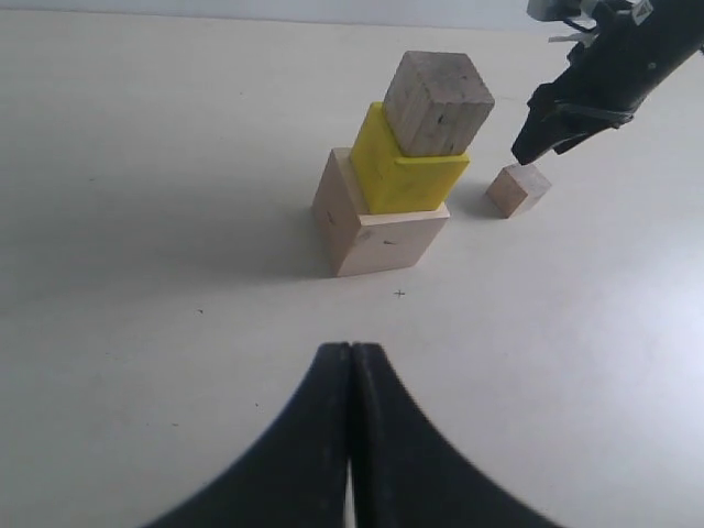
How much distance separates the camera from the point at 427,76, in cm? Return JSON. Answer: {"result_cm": 34.8}
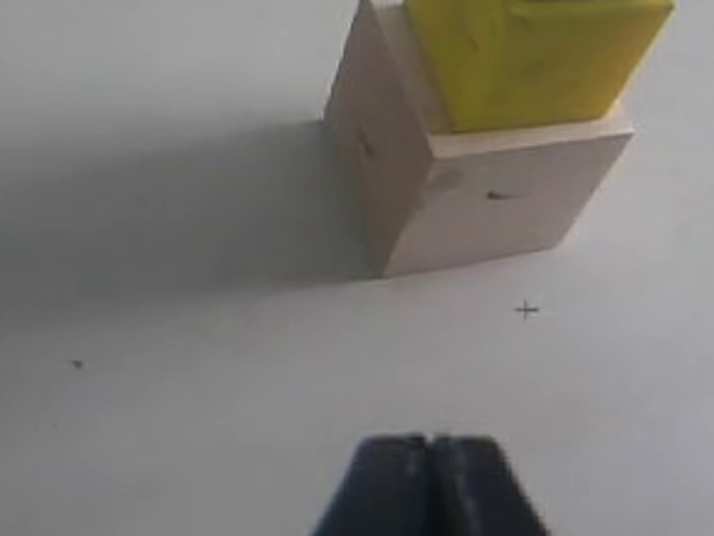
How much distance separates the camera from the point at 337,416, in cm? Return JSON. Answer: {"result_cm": 42.9}
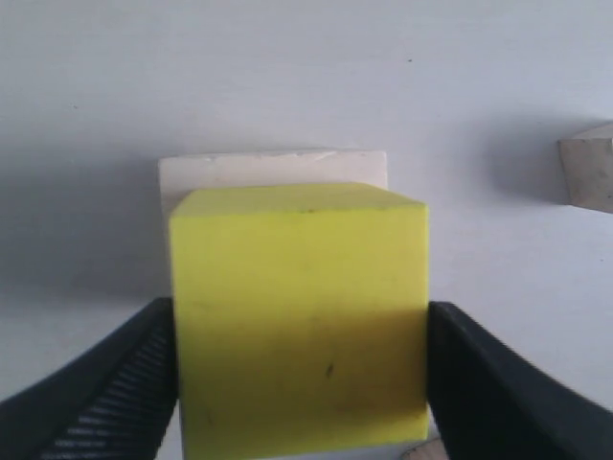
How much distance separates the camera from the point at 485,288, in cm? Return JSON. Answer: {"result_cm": 26.5}
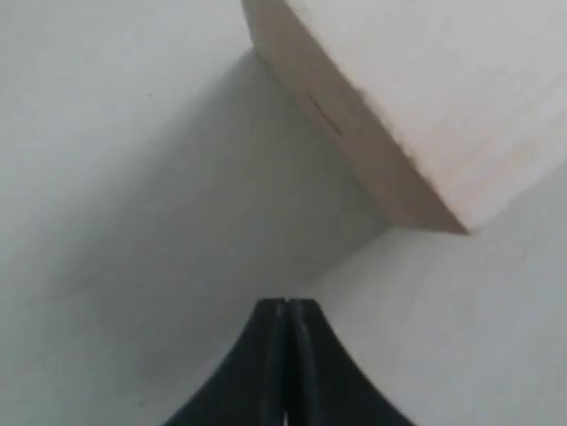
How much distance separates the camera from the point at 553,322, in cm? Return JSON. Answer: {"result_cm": 17.9}
